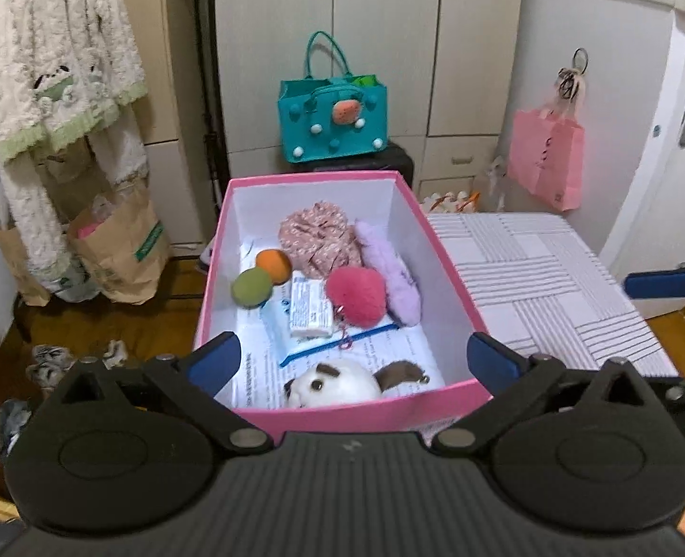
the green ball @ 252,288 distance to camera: 35.9 centimeters.
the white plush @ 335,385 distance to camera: 23.0 centimeters.
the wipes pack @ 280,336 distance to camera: 33.9 centimeters.
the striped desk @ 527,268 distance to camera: 44.3 centimeters.
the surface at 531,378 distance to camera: 7.9 centimeters.
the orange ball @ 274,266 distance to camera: 38.7 centimeters.
